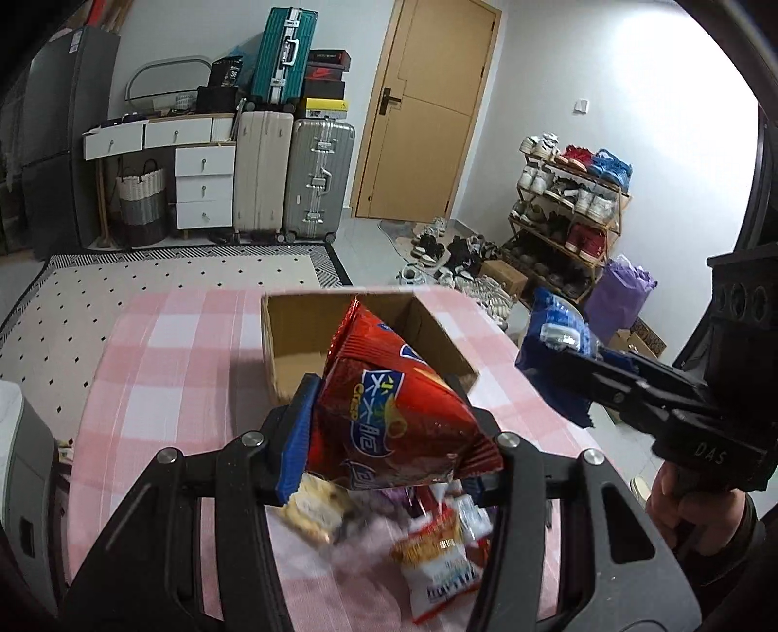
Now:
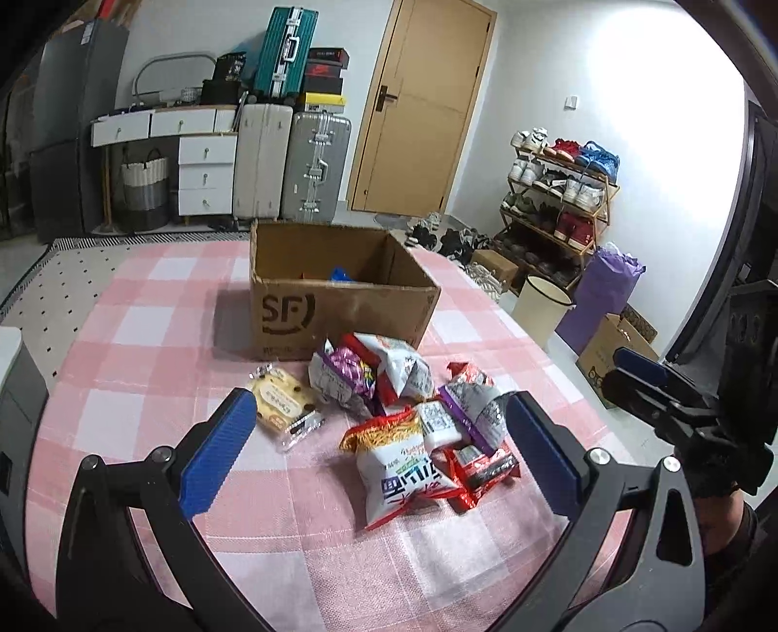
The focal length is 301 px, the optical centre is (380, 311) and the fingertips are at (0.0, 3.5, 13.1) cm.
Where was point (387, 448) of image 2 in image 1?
[433, 563]
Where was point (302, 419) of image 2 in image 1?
[342, 528]
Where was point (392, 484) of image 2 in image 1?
[438, 592]
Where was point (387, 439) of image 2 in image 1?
[432, 555]
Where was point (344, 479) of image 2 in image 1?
[388, 580]
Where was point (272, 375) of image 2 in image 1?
[306, 482]
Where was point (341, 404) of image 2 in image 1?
[378, 506]
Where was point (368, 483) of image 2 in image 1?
[413, 586]
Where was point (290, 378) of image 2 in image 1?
[324, 483]
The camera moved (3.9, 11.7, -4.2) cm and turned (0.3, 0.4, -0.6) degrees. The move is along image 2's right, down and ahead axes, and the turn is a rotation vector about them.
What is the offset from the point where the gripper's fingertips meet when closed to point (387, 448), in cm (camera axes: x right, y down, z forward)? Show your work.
In image 1: (433, 563)
Lens distortion: too large to triangulate
Estimated depth ≈ 25.1 cm
Right of the camera ≈ 0.6 cm
Down from the camera ≈ 12.4 cm
From the fingertips = (right, down, depth) − fingertips = (0.6, 12.4, 25.1) − (0.0, 3.5, 13.1) = (0.6, 8.9, 12.0) cm
Between the fingers? no
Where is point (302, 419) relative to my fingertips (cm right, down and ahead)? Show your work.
In image 1: (342, 528)
Lens distortion: too large to triangulate
Estimated depth ≈ 29.6 cm
Right of the camera ≈ -8.3 cm
Down from the camera ≈ 11.4 cm
From the fingertips = (right, down, depth) − fingertips = (-8.3, 11.4, 29.6) − (0.0, 3.5, 13.1) = (-8.3, 7.9, 16.5) cm
Between the fingers? no
